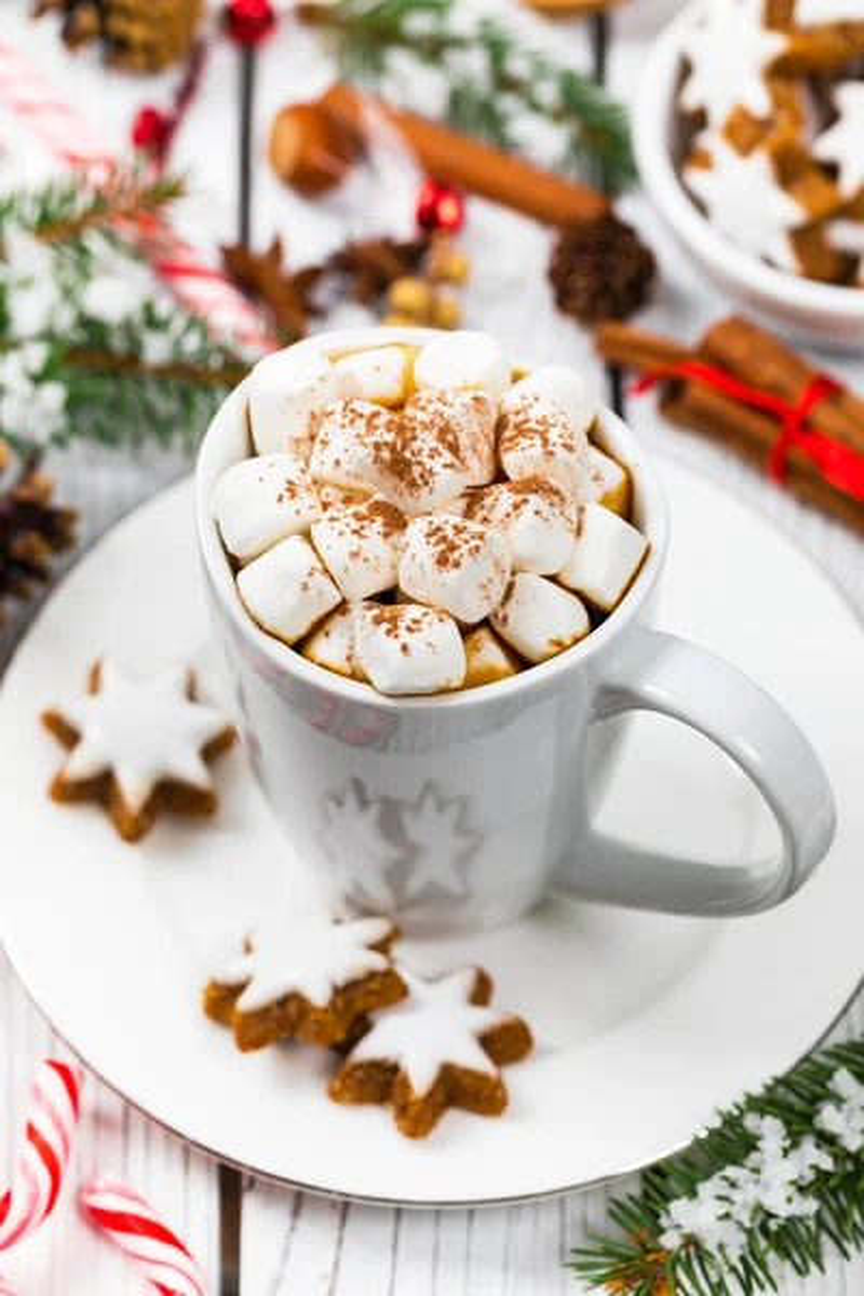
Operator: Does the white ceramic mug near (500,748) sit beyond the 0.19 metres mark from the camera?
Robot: Yes
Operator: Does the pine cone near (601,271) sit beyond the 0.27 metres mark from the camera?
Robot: Yes
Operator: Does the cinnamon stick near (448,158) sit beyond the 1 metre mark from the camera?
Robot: No
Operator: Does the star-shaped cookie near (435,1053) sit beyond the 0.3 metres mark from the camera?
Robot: Yes
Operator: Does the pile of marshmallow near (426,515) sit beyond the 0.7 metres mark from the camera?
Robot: No
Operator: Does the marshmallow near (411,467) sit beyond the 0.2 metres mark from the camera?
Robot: Yes
